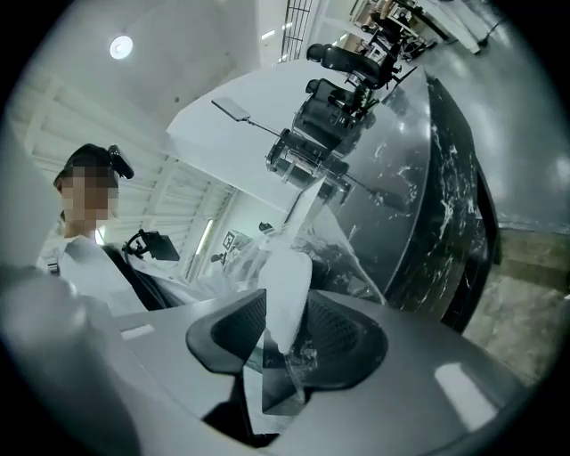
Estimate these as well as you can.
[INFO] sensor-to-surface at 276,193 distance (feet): 4.4
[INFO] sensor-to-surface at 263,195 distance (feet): 4.4
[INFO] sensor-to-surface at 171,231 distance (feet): 8.2
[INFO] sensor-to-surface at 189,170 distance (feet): 7.2
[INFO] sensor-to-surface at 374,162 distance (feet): 0.5
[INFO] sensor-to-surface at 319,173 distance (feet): 1.7
